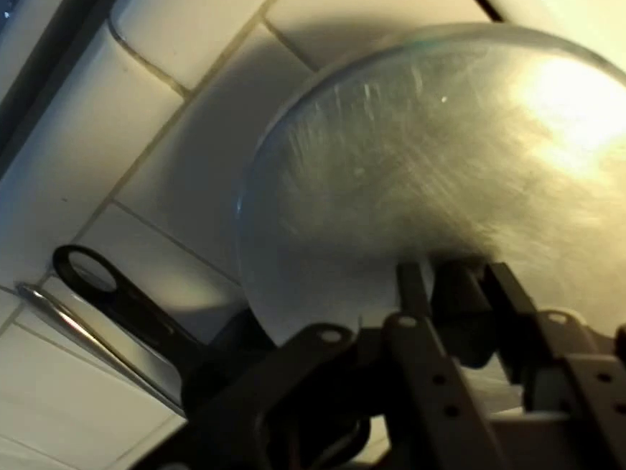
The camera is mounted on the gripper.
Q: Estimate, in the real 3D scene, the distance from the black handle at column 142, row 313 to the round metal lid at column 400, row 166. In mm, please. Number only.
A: 137
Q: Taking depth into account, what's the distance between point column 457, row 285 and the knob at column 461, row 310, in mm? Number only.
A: 13
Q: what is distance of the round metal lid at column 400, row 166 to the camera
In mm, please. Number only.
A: 153
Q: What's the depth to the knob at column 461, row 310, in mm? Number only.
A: 143
